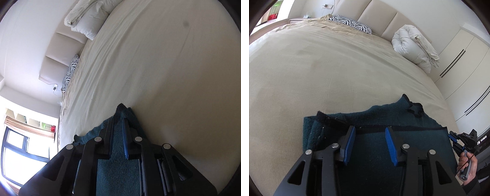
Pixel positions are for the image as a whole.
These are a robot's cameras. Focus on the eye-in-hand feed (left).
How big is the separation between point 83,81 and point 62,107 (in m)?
0.859

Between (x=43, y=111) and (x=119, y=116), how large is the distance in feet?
7.378

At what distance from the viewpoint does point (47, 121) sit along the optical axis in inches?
67.44

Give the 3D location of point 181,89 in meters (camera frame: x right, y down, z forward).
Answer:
(0.073, -0.009, 0.090)

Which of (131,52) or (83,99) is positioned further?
(83,99)

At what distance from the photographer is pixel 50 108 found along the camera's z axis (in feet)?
5.855

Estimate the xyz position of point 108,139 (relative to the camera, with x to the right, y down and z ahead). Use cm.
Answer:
(-1.0, 4.2, 8.4)

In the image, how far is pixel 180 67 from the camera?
9.5 cm

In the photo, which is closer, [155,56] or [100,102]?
[155,56]

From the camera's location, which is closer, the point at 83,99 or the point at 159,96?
the point at 159,96

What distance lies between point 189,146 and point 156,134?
0.044 metres

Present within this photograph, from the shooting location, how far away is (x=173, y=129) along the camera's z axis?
0.279ft

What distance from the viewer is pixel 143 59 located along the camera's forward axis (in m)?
0.154

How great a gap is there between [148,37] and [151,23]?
0.165 ft

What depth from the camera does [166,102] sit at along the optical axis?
10.3cm

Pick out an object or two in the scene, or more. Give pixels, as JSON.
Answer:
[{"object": "window", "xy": [22, 150]}, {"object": "sweater", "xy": [117, 173]}]

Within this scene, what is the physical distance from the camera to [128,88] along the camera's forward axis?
0.166 meters

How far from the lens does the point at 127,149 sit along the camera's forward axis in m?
0.072
